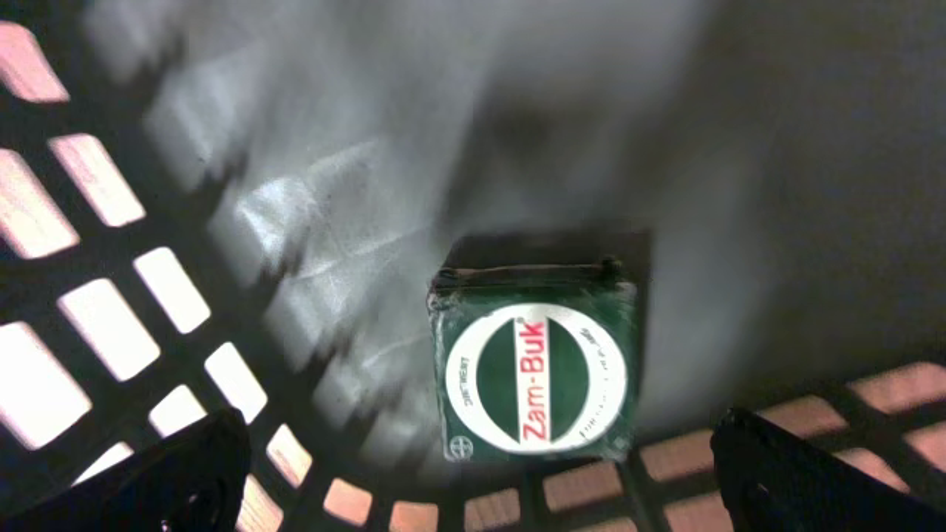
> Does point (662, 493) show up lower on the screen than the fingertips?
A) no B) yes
B)
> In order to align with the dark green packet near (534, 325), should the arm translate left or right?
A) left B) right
B)
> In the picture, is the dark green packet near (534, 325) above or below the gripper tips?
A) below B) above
B)
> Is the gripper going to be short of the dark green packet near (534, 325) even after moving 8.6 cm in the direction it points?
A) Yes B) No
B)
